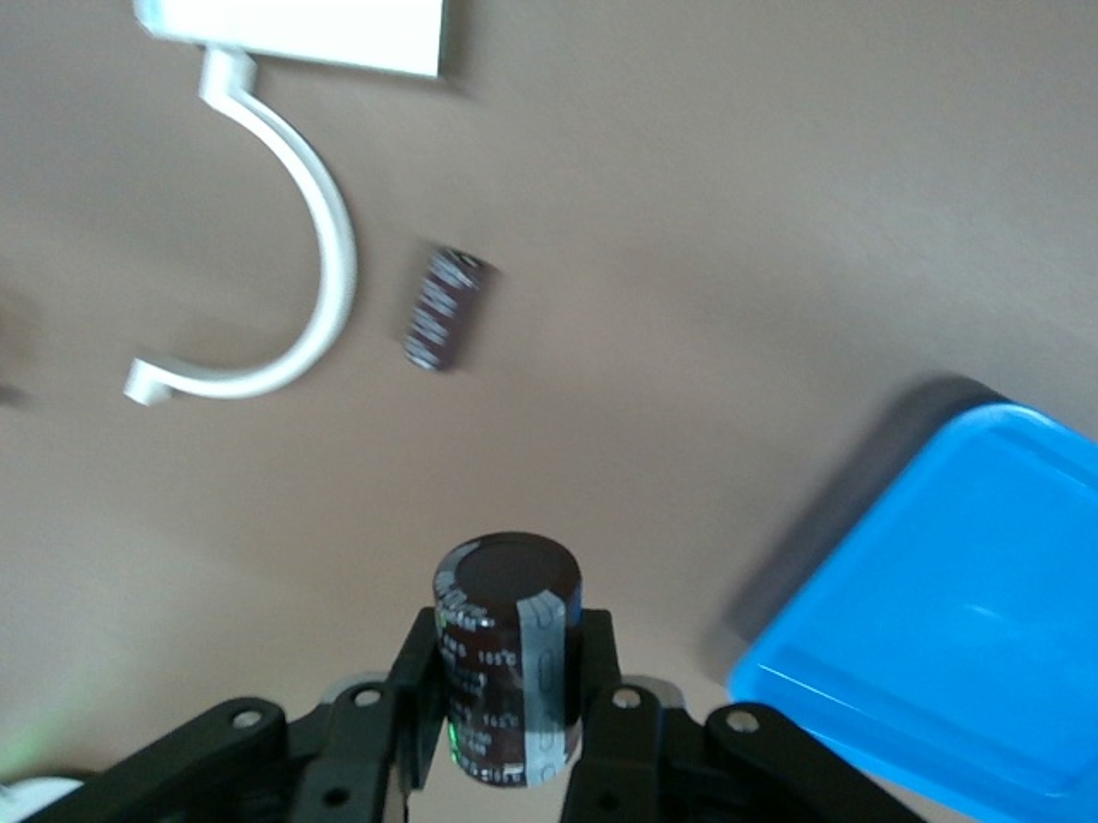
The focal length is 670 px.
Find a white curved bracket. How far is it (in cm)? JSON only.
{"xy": [337, 266], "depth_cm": 34.3}
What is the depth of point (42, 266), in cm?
37.3
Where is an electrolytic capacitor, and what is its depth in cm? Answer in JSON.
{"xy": [506, 602], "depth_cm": 12.5}
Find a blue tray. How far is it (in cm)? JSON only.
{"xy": [961, 652], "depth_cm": 45.4}
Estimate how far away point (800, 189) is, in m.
0.340
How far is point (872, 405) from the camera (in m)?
0.386
